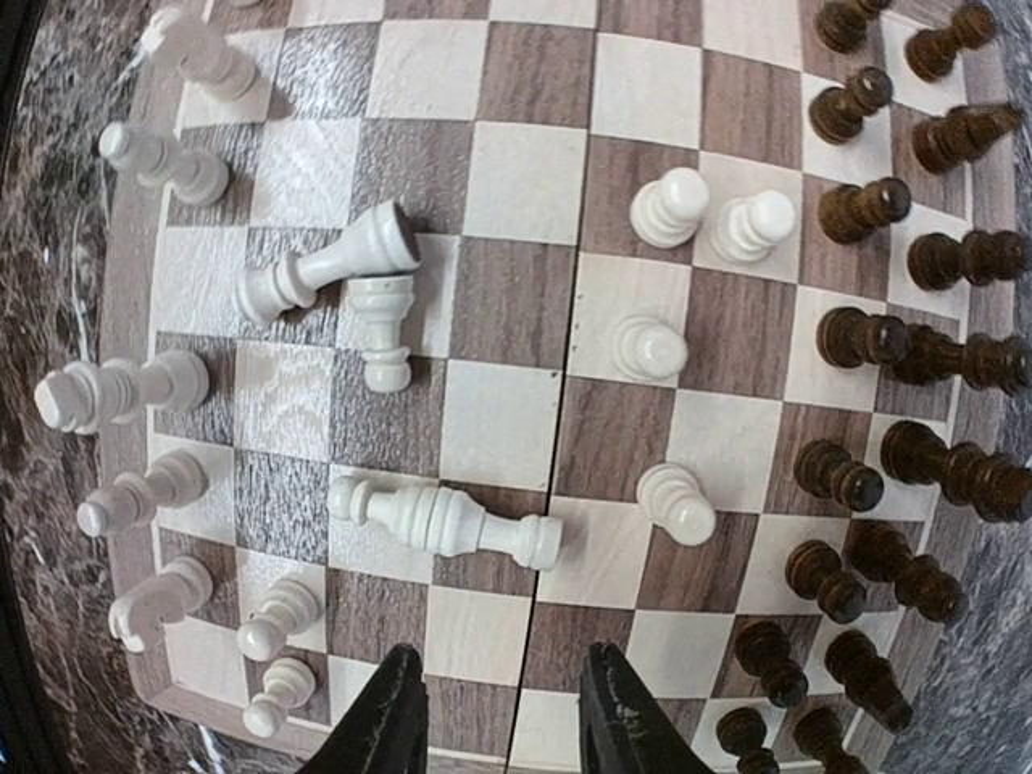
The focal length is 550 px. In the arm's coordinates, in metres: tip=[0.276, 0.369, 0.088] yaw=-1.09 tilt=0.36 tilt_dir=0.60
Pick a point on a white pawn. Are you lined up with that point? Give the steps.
White pawn: at (671, 499)
Where the gripper would land: (511, 569)
Offset right in the image ≈ 0.036 m
Offset up in the image ≈ 0.025 m
Image right, in the arm's axes = (cos(yaw), sin(yaw)) = (cos(-1.09), sin(-1.09)) = (0.462, -0.887)
Image up, in the arm's axes = (-sin(yaw), cos(yaw)) = (0.887, 0.462)
Move = offset right × image right + offset up × image up = 0.036 × (0.462, -0.887) + 0.025 × (0.887, 0.462) = (0.039, -0.020) m
Goal = tip + move = (0.276, 0.369) + (0.039, -0.020) = (0.315, 0.349) m
Distance to move = √(0.039² + (-0.020)²) = 0.044 m
Lined up (within 0.02 m)? 0.044 ≥ 0.02, so no
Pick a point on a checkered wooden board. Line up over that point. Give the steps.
Checkered wooden board: at (513, 120)
Where the gripper would land: (511, 569)
Offset right in the image ≈ 0.001 m
Offset up in the image ≈ 0.116 m
Image right, in the arm's axes = (cos(yaw), sin(yaw)) = (cos(-1.09), sin(-1.09)) = (0.462, -0.887)
Image up, in the arm's axes = (-sin(yaw), cos(yaw)) = (0.887, 0.462)
Move = offset right × image right + offset up × image up = 0.001 × (0.462, -0.887) + 0.116 × (0.887, 0.462) = (0.103, 0.053) m
Goal = tip + move = (0.276, 0.369) + (0.103, 0.053) = (0.379, 0.422) m
Distance to move = √(0.103² + 0.053²) = 0.116 m
Lined up already (within 0.02 m)? 0.116 ≥ 0.02, so no
